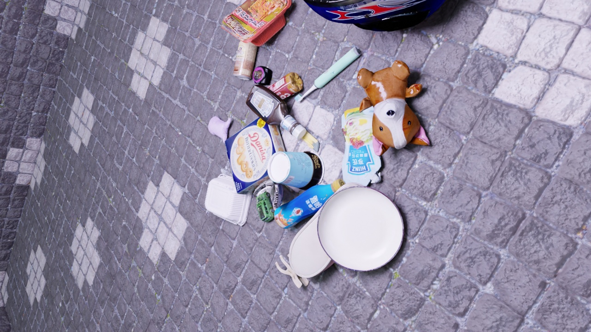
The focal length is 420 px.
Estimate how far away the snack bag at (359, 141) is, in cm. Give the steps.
Edge pixels: (364, 109), (365, 186)
True size ≈ 18.4 cm
Apparent size = √((365 - 364)² + (186 - 109)²) = 77 px
Depth = focal length · true size / apparent size = 420 · 18.4 / 77 = 100.4 cm
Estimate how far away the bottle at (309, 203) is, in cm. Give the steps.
Edge pixels: (276, 222), (344, 182)
True size ≈ 20.2 cm
Apparent size = √((344 - 276)² + (222 - 182)²) = 79 px
Depth = focal length · true size / apparent size = 420 · 20.2 / 79 = 107.4 cm
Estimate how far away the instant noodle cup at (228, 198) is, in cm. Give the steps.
Edge pixels: (206, 192), (250, 204)
True size ≈ 14.2 cm
Apparent size = √((250 - 206)² + (204 - 192)²) = 46 px
Depth = focal length · true size / apparent size = 420 · 14.2 / 46 = 129.7 cm
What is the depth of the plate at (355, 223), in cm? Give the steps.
Edge pixels: (317, 228), (404, 228)
True size ≈ 19.7 cm
Apparent size = 404 - 317 = 87 px
Depth = focal length · true size / apparent size = 420 · 19.7 / 87 = 95.1 cm
